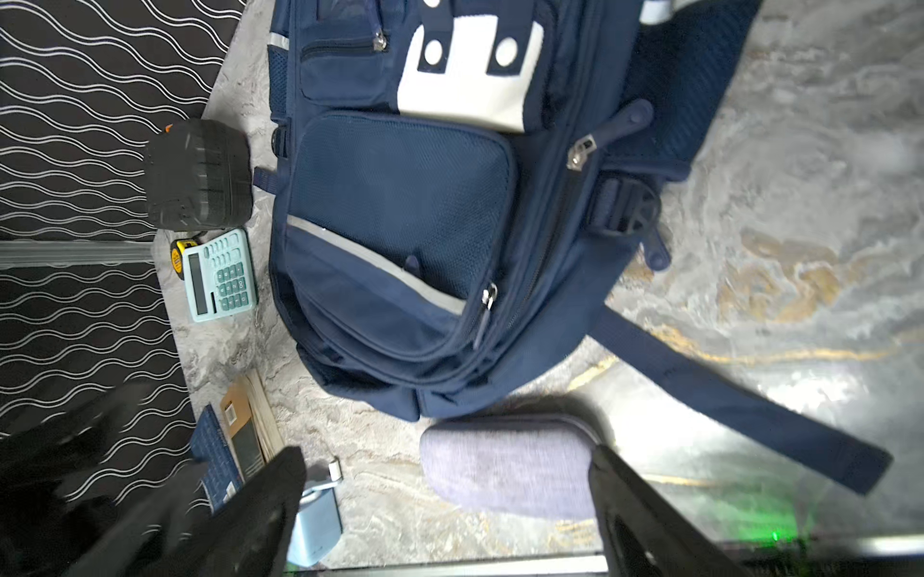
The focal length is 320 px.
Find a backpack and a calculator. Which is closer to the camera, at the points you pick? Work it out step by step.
Backpack: pixel (485, 133), depth ~ 19.3 cm
Calculator: pixel (216, 263), depth ~ 52.1 cm
Compare the depths: 19.3 < 52.1
Closer: backpack
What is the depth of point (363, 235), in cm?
25.7
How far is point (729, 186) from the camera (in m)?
0.18
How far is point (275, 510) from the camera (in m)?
0.08
